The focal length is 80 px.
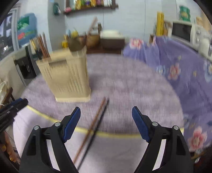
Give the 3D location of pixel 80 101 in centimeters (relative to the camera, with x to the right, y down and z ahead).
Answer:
(-8.5, 5.2, 26.0)

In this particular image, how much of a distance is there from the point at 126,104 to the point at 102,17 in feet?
3.778

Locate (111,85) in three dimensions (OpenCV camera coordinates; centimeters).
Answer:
(2.2, -0.3, 32.1)

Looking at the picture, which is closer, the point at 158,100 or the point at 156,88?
the point at 158,100

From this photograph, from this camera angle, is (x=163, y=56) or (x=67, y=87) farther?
(x=163, y=56)

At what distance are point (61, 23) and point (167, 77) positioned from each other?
145.4 cm

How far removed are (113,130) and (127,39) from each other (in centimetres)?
91.0

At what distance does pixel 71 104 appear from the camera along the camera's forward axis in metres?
0.249

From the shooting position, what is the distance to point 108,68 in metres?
0.422

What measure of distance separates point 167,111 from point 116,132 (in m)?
0.183

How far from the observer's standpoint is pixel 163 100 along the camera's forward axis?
240 mm

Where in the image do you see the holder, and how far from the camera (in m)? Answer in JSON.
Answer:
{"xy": [69, 77], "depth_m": 0.196}

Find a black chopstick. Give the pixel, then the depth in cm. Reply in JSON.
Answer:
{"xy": [96, 128], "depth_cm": 18.9}

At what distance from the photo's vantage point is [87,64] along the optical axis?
1.536 ft

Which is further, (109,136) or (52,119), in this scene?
(52,119)

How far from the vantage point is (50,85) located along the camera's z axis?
207mm

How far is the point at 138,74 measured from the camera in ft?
1.237

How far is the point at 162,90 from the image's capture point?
0.927ft

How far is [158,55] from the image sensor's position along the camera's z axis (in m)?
0.707
